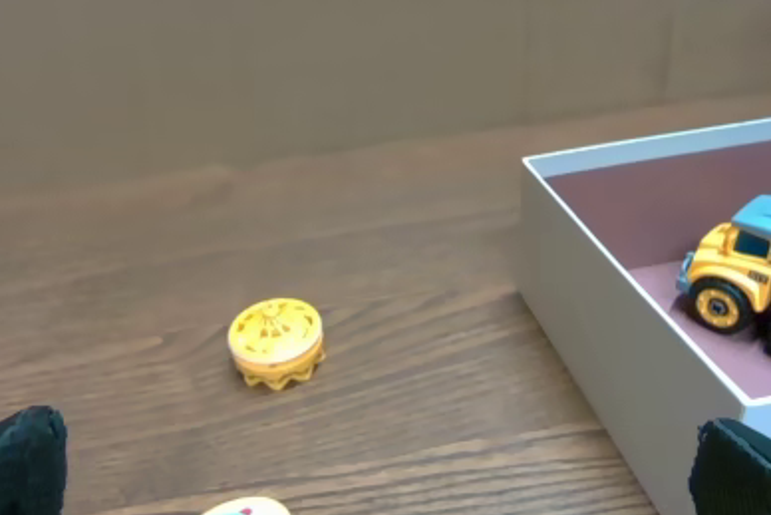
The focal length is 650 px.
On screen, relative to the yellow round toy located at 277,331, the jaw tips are lower.
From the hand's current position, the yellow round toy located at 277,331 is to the left.
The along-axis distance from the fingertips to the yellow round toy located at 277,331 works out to 21.4 centimetres.
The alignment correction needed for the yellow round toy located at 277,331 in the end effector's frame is 5.7 centimetres left and 13.8 centimetres down.
